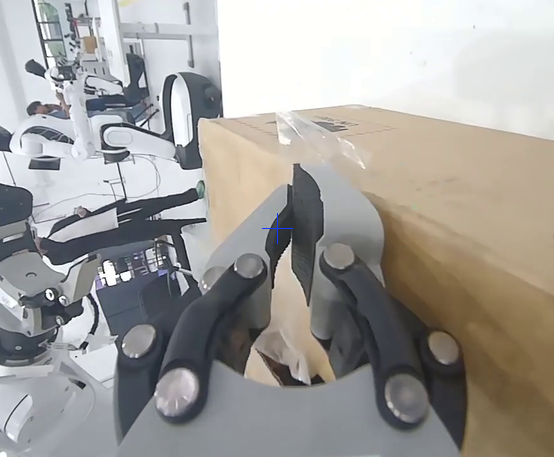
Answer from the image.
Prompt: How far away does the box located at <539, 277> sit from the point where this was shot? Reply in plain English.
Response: Close to 6.8 cm.

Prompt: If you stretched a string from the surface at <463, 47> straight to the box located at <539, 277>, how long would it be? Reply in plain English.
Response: My estimate is 19.4 cm.

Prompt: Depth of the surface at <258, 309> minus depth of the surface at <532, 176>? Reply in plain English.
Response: Approximately -2.8 cm.

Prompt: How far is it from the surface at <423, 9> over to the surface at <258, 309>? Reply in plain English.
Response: Close to 24.8 cm.

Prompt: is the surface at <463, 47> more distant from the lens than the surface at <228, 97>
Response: No.

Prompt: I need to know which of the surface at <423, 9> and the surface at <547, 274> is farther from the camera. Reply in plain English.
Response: Probably the surface at <423, 9>.

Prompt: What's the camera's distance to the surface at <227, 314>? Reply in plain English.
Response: About 7.8 cm from the camera.

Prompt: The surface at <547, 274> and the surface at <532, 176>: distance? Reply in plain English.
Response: roughly 7.2 cm

